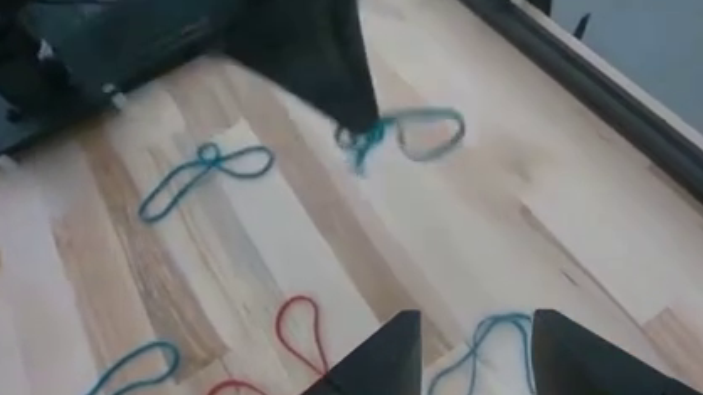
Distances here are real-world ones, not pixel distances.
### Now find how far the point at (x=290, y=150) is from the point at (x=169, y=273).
0.132 m

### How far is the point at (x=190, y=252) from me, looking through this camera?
0.422 m

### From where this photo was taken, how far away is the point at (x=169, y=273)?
0.416 m

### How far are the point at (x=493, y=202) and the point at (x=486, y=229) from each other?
0.023 m

